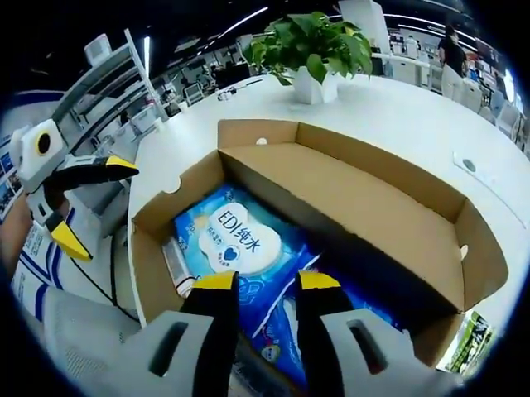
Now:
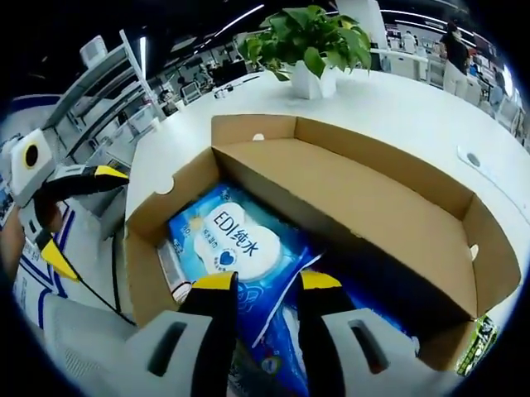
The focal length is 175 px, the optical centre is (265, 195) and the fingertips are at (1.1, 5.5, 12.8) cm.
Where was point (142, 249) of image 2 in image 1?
[148, 245]
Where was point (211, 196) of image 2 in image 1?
[216, 196]
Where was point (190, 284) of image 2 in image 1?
[194, 280]
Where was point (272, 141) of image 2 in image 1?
[275, 145]
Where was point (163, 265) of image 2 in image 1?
[168, 262]
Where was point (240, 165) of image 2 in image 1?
[245, 167]
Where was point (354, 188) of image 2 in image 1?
[351, 191]
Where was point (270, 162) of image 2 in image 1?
[273, 165]
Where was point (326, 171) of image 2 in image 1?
[325, 175]
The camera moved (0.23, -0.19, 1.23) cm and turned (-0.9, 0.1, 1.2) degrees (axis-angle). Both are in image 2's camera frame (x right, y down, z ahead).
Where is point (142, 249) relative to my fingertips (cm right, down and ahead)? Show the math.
Same point in image 1: (148, 245)
Lens distortion: too large to triangulate
Estimated depth ≈ 16.7 cm
Right of the camera ≈ -15.0 cm
Down from the camera ≈ 6.6 cm
Offset = (right, down, depth) - fingertips = (-15.0, 6.6, 16.7) - (1.1, 5.5, 12.8) = (-16.1, 1.1, 3.9) cm
Would closing now pinch that exact spot? no
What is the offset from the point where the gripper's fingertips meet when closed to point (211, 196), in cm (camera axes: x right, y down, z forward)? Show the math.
Same point in image 1: (216, 196)
Lens distortion: small
Without the rotation = (216, 196) rotated by (0.9, -0.1, -1.2) degrees = (216, 194)
Disparity in x = 216 - 211 = 5 px, too small to triangulate
Estimated depth ≈ 22.0 cm
Right of the camera ≈ -7.1 cm
Down from the camera ≈ 0.1 cm
Offset = (right, down, depth) - fingertips = (-7.1, 0.1, 22.0) - (1.1, 5.5, 12.8) = (-8.2, -5.4, 9.2) cm
Would closing now pinch that exact spot? no
